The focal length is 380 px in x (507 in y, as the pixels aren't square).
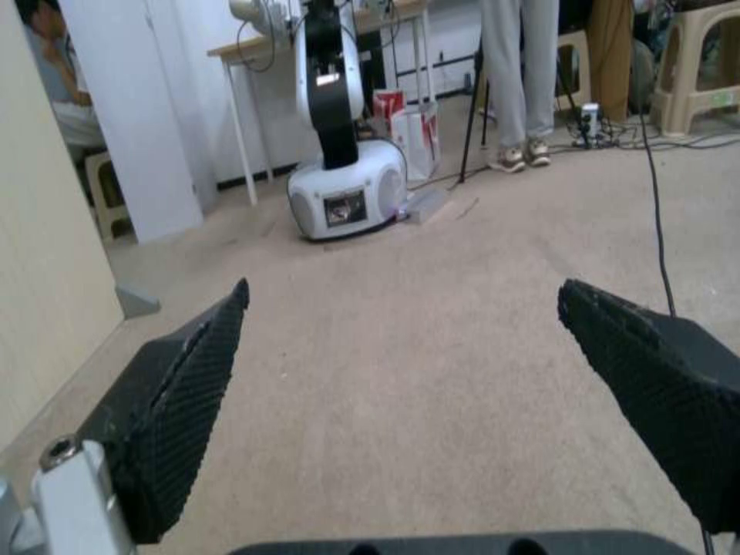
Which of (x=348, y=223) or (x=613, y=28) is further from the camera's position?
(x=613, y=28)

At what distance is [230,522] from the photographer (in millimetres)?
651

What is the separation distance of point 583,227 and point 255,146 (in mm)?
2050

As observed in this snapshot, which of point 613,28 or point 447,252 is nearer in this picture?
point 447,252

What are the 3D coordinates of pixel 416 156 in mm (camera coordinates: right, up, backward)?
(240, 480, -1935)

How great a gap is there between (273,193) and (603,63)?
198.5cm

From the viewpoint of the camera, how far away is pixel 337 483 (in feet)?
2.21

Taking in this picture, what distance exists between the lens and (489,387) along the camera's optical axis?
77.4cm

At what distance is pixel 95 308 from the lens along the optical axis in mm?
1241

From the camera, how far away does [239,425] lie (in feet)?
2.72

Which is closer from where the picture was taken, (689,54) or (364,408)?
(364,408)

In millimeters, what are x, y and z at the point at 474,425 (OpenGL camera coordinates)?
(196, -202, -708)

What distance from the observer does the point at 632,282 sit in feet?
3.19

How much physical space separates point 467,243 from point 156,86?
1650 mm

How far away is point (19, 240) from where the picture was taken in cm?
100.2

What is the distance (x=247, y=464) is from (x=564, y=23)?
233.2 cm

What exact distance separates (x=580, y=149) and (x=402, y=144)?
0.90m

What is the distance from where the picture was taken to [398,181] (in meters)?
1.53

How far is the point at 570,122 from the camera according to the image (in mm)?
2104

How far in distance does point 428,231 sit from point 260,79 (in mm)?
1568

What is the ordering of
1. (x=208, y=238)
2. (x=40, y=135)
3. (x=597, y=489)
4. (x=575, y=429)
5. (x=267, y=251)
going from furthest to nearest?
(x=208, y=238)
(x=267, y=251)
(x=40, y=135)
(x=575, y=429)
(x=597, y=489)

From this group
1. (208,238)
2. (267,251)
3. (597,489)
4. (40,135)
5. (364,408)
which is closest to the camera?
(597,489)

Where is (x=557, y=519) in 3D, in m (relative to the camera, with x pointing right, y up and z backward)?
(0.276, -0.263, -0.550)
